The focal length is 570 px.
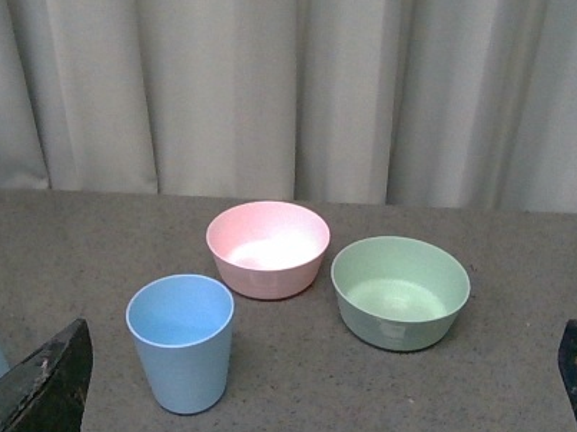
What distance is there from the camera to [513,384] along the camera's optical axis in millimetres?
460

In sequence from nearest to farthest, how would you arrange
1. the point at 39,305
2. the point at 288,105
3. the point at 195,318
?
1. the point at 195,318
2. the point at 39,305
3. the point at 288,105

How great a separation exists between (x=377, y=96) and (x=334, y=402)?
13.35 inches

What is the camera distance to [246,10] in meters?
0.57

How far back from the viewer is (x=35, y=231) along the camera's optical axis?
2.104 ft

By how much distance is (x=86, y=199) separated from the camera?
2.315 feet

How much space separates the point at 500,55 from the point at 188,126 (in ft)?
1.17

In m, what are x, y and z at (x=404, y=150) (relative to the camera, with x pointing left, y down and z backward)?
(-0.141, -0.080, -0.700)

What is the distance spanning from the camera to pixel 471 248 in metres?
0.63

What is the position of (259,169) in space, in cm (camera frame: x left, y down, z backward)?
(3.5, -5.6, -68.6)

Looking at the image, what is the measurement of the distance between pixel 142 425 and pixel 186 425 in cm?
3.3

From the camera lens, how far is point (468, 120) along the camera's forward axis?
65.0 cm

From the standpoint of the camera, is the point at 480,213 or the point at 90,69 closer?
the point at 90,69

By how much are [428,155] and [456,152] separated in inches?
1.40

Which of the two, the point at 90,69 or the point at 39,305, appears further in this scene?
the point at 90,69

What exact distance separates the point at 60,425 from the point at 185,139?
2.025 ft

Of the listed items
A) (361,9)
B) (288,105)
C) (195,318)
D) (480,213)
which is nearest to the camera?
(195,318)

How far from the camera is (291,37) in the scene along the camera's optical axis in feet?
1.99

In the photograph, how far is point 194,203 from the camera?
2.304ft

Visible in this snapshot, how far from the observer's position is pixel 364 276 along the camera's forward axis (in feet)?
1.80

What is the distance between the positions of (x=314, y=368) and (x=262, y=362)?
43 millimetres

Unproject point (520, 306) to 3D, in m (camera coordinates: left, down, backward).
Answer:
(-0.217, 0.085, -0.543)
